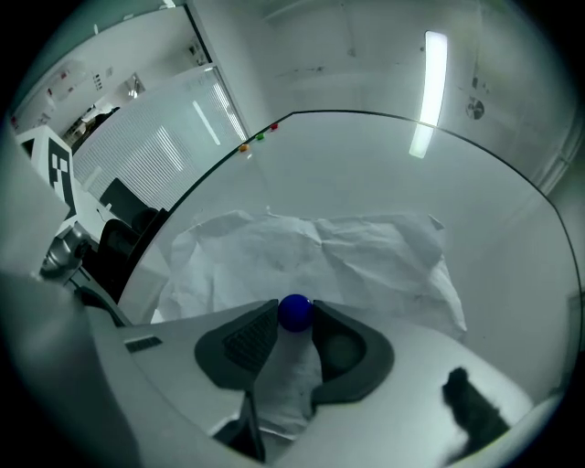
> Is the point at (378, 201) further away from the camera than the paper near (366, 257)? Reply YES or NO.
YES
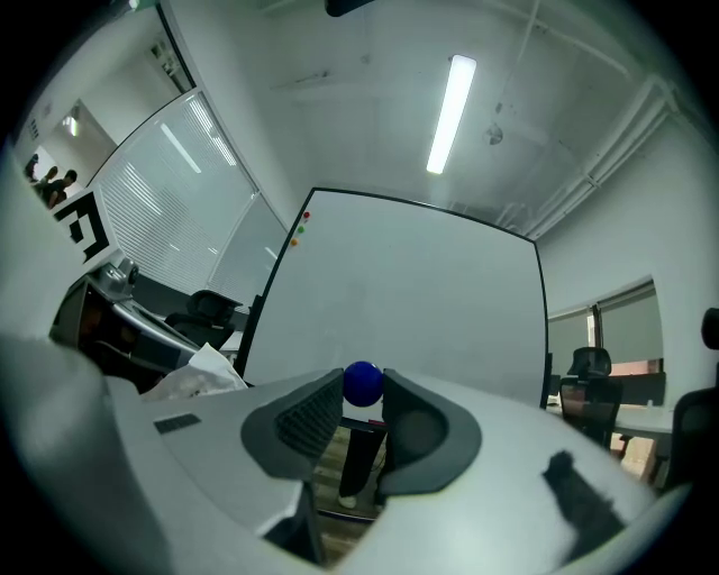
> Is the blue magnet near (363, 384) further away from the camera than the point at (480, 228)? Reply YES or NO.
NO
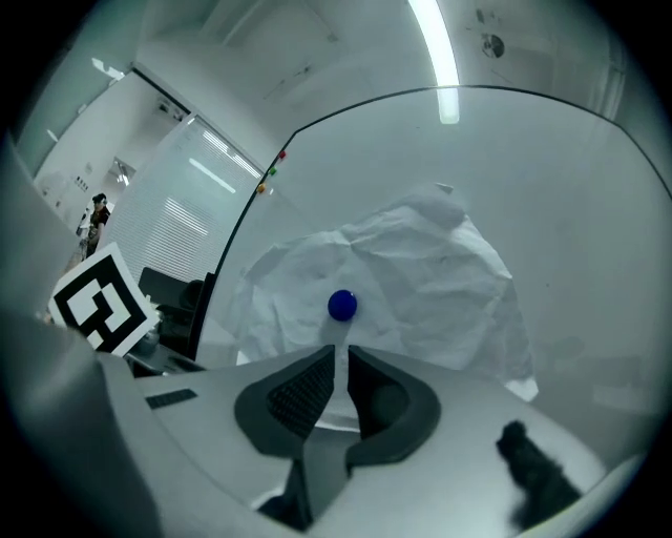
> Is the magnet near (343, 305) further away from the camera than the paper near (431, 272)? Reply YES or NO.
YES
